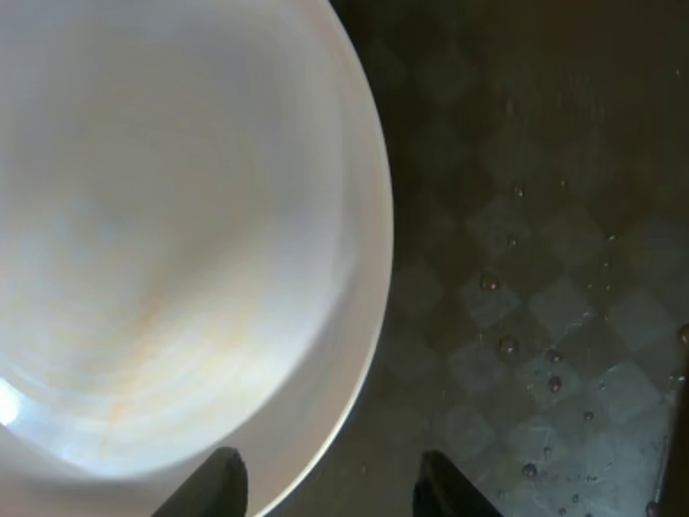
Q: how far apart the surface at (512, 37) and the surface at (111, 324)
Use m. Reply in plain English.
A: That's roughly 0.140 meters.
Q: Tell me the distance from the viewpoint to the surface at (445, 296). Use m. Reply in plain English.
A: Approximately 0.151 meters.
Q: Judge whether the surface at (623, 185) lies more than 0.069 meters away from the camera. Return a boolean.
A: True
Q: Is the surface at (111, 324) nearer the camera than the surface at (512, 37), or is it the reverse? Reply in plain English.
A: The surface at (512, 37) is the nearer one.
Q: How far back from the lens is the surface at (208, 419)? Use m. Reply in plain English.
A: 0.170 meters or so.
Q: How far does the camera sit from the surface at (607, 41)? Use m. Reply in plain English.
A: Roughly 0.140 meters.
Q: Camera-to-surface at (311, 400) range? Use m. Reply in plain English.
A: Its depth is about 0.157 meters.
